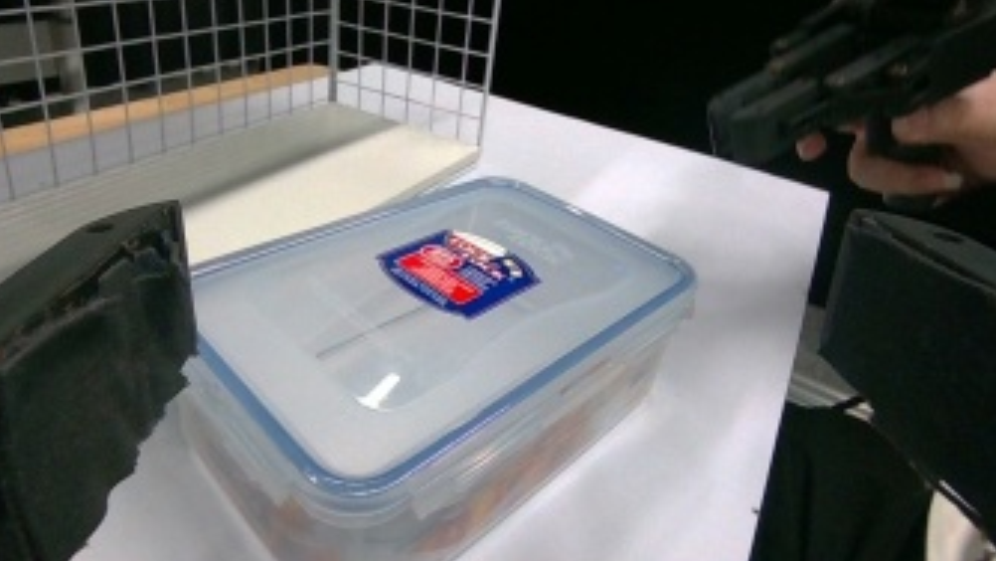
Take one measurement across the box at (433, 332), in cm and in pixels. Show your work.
Actual span ≈ 13.4 cm
Endpoints: (394, 207), (493, 523)
Span in pixels = √((493 − 394)² + (523 − 207)²) = 331 px
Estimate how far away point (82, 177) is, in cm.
41.0
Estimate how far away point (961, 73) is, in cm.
26.2
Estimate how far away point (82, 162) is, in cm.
44.3
